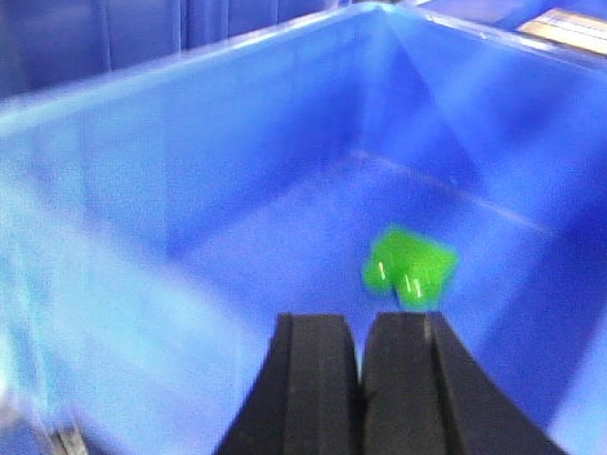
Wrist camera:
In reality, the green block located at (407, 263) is 0.064 m wide.
